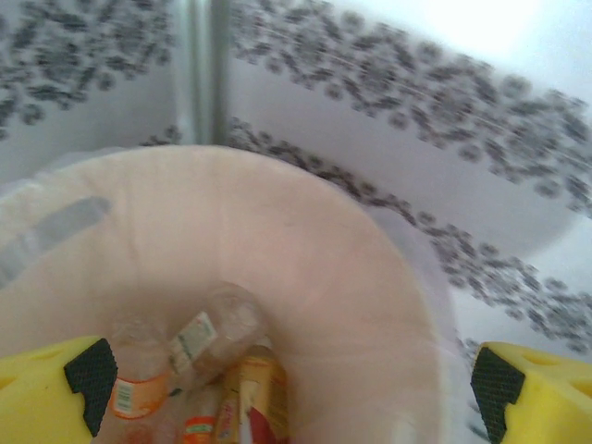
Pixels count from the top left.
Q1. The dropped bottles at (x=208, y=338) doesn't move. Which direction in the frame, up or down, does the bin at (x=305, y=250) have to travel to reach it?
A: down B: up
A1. A

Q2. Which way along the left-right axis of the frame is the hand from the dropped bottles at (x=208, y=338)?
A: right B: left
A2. A

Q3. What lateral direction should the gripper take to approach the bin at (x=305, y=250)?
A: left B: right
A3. B

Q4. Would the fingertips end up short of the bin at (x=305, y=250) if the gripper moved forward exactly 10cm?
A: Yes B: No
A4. A

